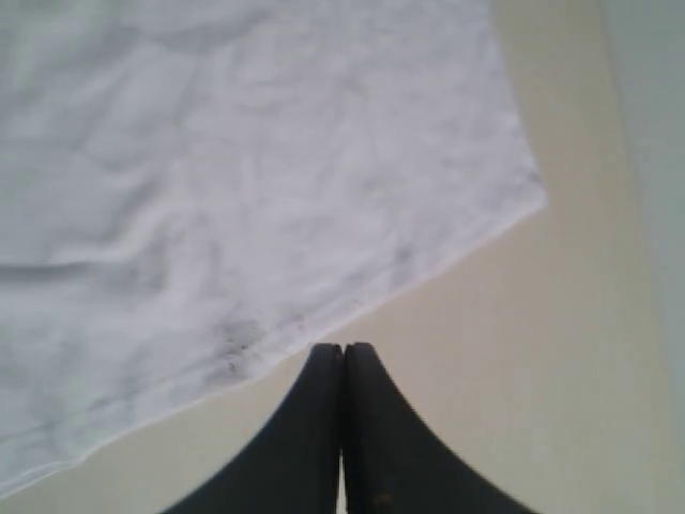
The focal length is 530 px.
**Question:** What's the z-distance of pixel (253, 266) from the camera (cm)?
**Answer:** That's 29.9 cm.

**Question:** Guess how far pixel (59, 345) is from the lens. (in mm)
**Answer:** That's 257 mm.

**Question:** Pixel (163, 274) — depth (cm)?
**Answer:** It's 27.6 cm away.

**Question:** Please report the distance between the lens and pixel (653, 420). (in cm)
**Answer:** That's 49.5 cm.

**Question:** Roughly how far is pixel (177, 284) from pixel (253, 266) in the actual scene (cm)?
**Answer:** 4.2 cm or so.

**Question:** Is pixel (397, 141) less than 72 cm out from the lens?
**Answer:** yes

